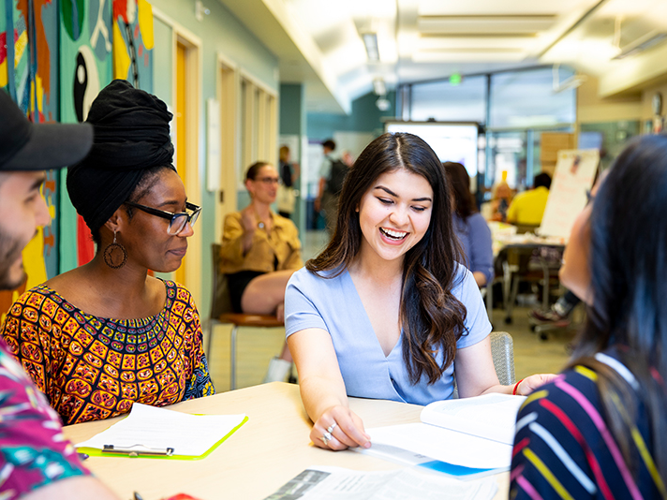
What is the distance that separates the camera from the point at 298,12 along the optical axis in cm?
831

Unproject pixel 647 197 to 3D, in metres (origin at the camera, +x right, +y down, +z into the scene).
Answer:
(0.34, -0.06, 0.73)

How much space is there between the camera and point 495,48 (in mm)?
11871

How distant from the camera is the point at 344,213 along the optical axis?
201 cm

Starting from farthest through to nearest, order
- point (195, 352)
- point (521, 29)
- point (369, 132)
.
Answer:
1. point (369, 132)
2. point (521, 29)
3. point (195, 352)

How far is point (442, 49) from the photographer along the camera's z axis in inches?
470

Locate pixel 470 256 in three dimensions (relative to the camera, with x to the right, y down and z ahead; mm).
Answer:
(863, 38, 4236)

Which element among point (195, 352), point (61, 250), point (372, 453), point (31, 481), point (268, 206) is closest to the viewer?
point (31, 481)

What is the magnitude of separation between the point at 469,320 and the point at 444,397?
0.22 metres

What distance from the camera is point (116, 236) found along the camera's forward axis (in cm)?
174

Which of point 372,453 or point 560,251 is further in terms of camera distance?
point 560,251

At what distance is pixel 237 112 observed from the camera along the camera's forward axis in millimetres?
7569

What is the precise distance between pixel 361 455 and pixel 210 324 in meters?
2.84

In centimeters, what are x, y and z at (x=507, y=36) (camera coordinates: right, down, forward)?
(282, -345, 1091)

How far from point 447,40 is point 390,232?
10.1m

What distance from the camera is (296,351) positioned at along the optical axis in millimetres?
1765

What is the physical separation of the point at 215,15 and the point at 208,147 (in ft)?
4.28

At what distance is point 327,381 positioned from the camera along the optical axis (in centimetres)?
163

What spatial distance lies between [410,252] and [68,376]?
0.98 metres

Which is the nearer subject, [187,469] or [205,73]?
[187,469]

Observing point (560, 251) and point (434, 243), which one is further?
point (560, 251)

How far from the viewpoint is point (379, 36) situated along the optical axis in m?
10.7

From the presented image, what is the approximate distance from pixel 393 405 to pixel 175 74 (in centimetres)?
416
